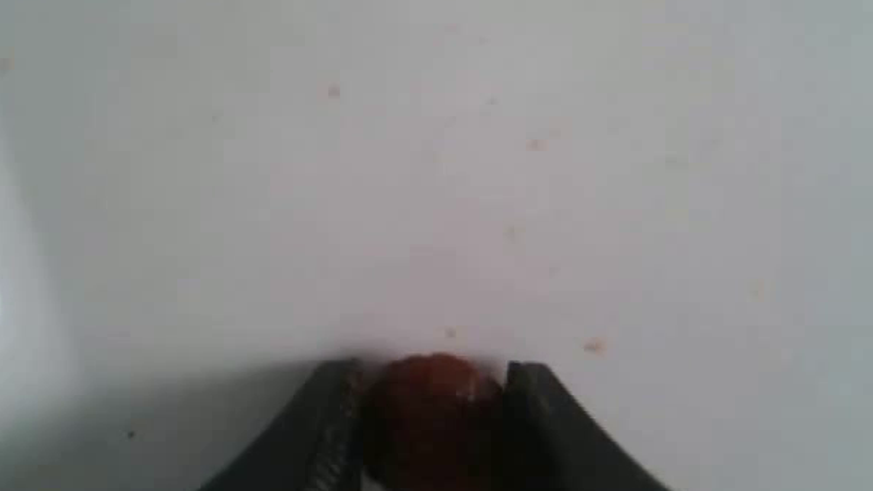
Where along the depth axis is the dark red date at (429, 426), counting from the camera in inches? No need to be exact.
4
